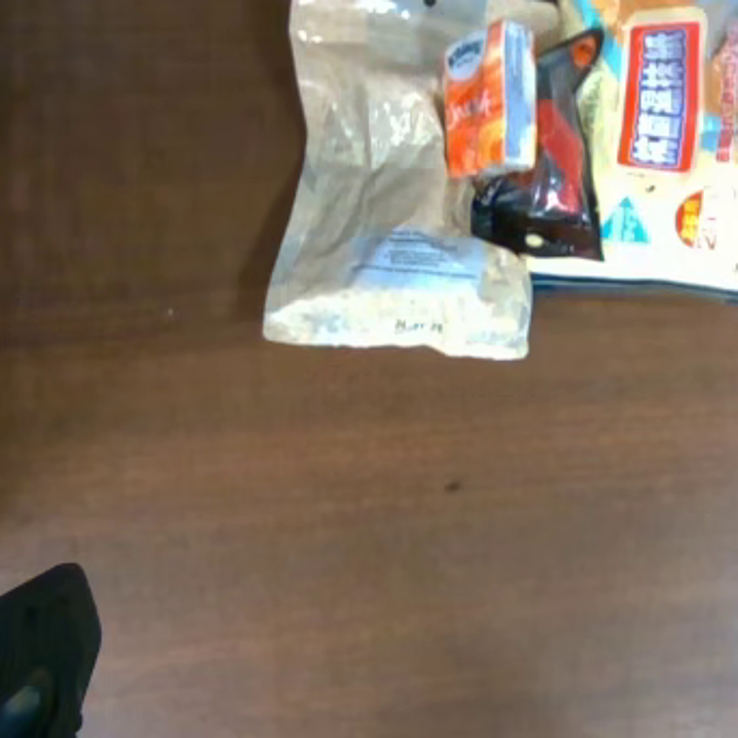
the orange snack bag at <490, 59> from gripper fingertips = 0.330 metres
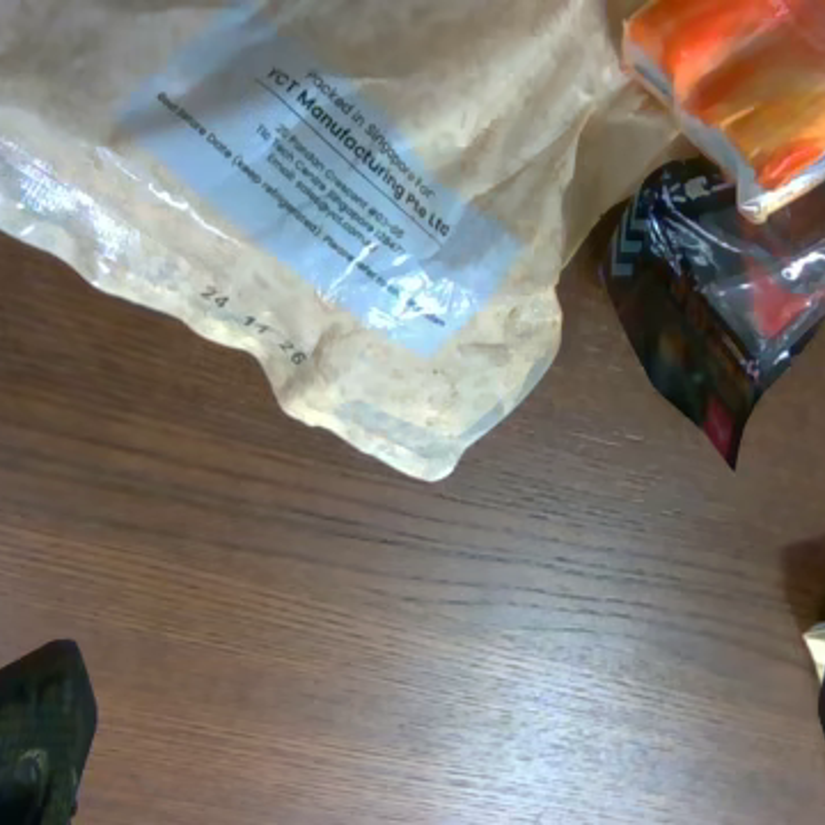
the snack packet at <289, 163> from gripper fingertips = 0.093 metres
